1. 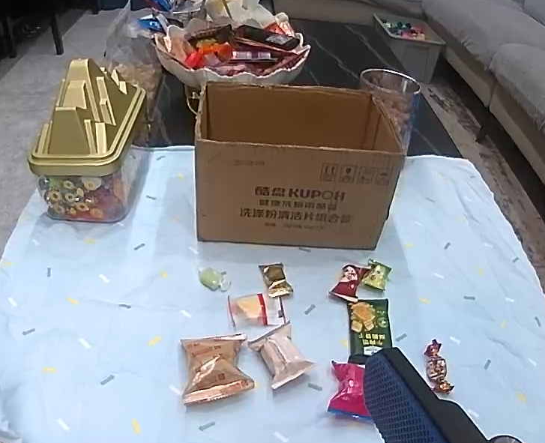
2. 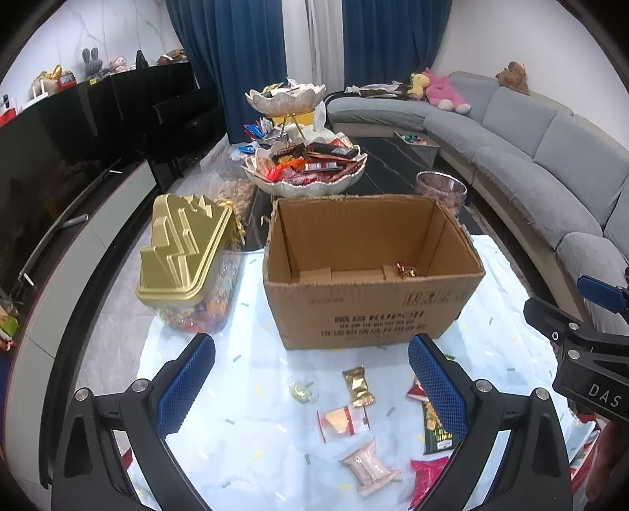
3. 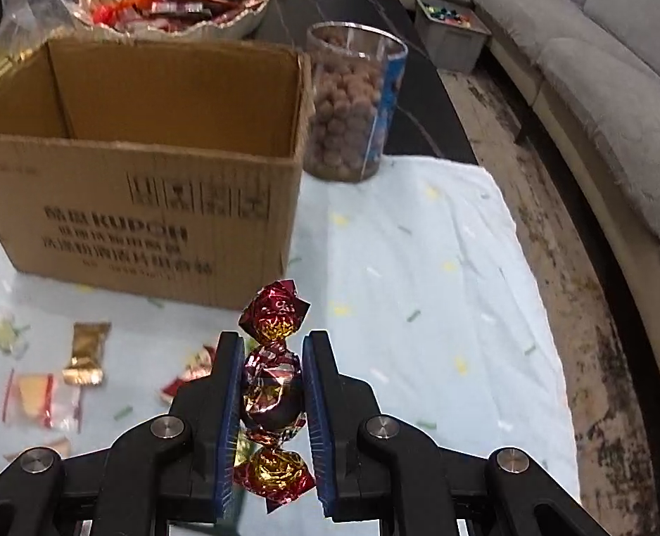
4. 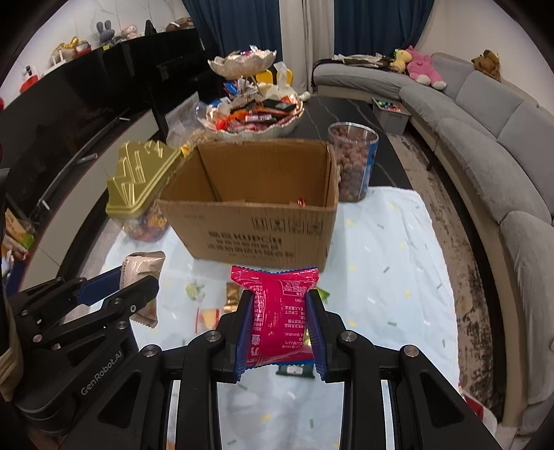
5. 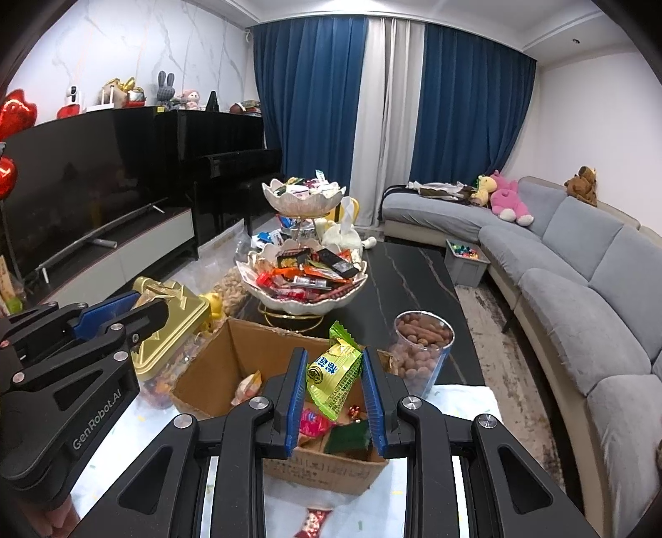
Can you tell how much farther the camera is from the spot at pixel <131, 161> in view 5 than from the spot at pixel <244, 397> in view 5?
Approximately 838 mm.
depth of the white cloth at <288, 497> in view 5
Approximately 232 mm.
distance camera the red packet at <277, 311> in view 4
Approximately 111 mm.
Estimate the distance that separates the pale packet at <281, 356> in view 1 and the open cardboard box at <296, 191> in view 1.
Approximately 185 mm.
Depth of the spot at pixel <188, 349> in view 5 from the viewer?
Approximately 380 mm.
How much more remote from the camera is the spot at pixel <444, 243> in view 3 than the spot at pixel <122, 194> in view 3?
Approximately 178 mm.
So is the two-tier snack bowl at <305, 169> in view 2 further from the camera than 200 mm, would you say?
Yes.
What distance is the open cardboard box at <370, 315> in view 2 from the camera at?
Approximately 251 mm.
